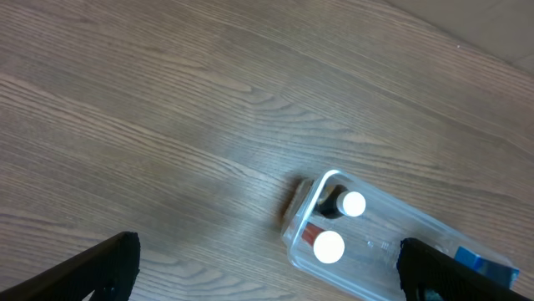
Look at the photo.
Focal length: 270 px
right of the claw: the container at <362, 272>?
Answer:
yes
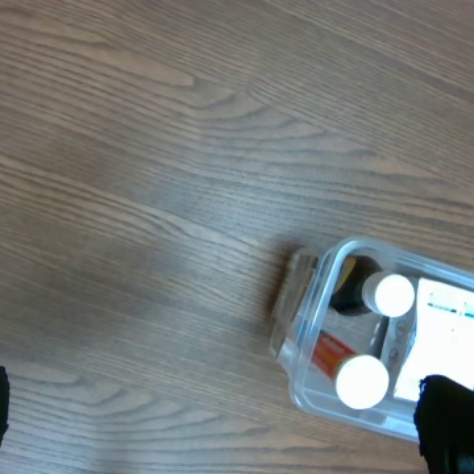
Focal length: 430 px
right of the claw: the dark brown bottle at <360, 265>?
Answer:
yes
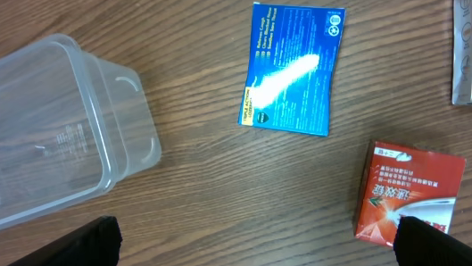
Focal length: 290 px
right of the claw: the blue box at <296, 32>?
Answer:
yes
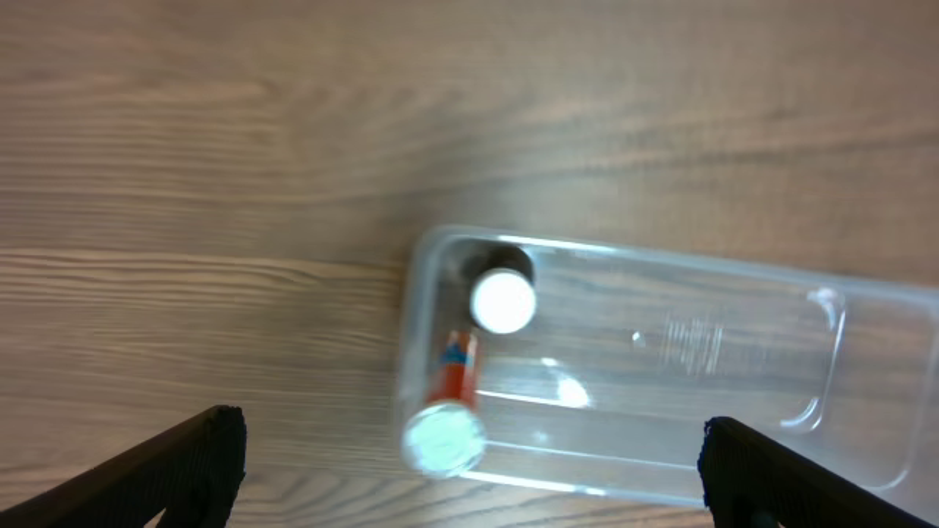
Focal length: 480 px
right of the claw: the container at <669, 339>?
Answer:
yes
